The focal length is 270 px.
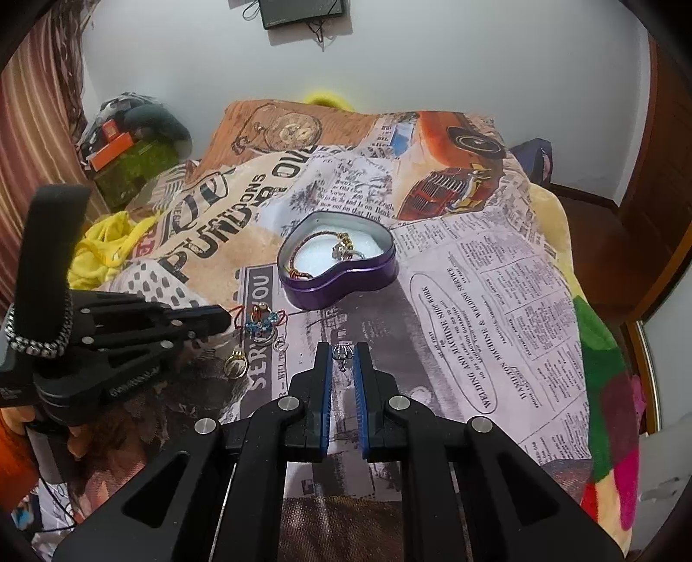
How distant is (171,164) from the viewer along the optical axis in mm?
1381

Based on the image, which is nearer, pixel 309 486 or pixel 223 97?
pixel 309 486

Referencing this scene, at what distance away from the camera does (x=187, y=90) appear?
3.529 ft

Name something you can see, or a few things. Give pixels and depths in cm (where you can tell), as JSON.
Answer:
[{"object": "small silver charm", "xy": [343, 352], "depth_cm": 18.1}, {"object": "gold ring", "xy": [235, 367]}, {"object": "purple heart-shaped tin", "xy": [346, 281], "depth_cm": 21.6}, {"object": "striped curtain", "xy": [39, 108]}, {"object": "plain white wall", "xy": [432, 65], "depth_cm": 88.8}, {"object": "beaded bracelet", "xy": [312, 246]}]

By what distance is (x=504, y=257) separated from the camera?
222 mm

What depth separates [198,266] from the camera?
23.9 cm

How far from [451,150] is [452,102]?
0.898m

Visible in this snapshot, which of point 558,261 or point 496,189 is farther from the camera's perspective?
point 496,189

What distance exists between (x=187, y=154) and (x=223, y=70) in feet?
2.149

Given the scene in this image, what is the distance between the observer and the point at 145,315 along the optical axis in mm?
151

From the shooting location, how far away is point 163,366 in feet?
0.380

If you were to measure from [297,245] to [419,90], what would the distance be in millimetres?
1280

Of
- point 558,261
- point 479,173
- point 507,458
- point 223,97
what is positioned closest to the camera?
point 507,458

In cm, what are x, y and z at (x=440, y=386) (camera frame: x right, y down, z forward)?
(6.5, 6.3, 15.0)

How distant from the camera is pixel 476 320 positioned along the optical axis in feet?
0.600

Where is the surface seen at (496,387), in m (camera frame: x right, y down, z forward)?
(0.102, 0.065, 0.142)

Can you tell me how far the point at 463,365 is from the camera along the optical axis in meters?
0.159

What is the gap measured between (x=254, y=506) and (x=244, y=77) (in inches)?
63.46
